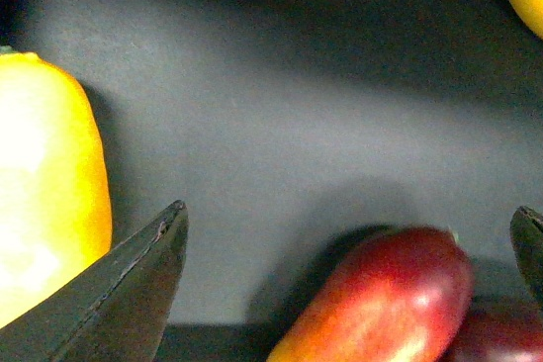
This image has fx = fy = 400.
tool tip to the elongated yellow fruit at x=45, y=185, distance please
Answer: Roughly 0.116 meters.
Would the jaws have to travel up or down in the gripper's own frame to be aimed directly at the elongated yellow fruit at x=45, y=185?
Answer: Down.
